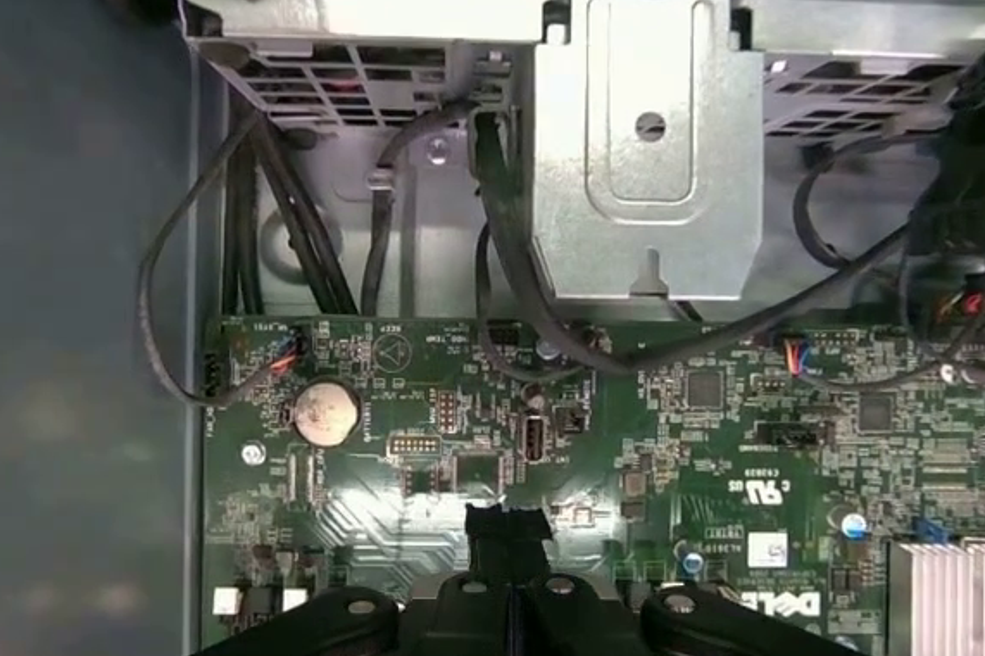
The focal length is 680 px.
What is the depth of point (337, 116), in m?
0.216
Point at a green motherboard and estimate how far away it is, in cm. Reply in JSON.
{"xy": [706, 466], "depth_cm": 22.6}
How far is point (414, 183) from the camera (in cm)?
23.7
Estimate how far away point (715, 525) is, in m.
0.226
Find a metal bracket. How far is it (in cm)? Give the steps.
Position in the image: (649, 99)
Opposite edges: (535, 87), (759, 87)
Size in pixels = 759 - 535 = 224 px
True size ~ 4.8 cm
Depth = focal length * true size / size in pixels = 680 * 4.8 / 224 = 14.6 cm
